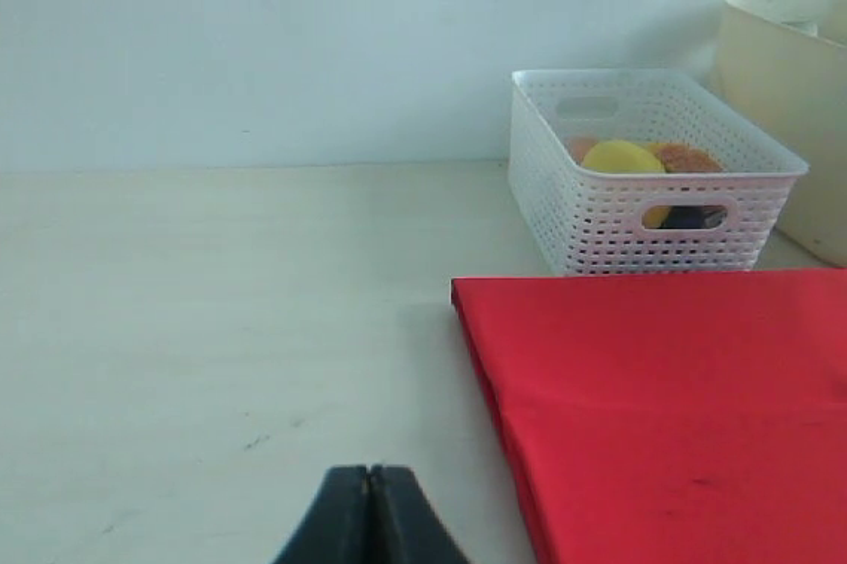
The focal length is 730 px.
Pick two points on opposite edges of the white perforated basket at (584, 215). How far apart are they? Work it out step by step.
Actual size: about 22.4 cm
Edges: (509, 171), (806, 171)
Size in pixels = 806 - 509 = 297 px
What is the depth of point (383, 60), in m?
0.63
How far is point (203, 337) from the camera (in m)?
0.46
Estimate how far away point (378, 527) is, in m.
0.10
